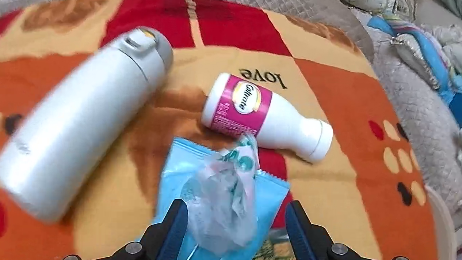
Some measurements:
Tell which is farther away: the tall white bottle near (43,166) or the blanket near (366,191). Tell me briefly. The more distant is the blanket.
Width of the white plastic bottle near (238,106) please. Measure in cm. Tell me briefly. About 4.3 cm.
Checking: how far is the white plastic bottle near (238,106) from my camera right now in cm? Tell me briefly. I'd say 16.4 cm.
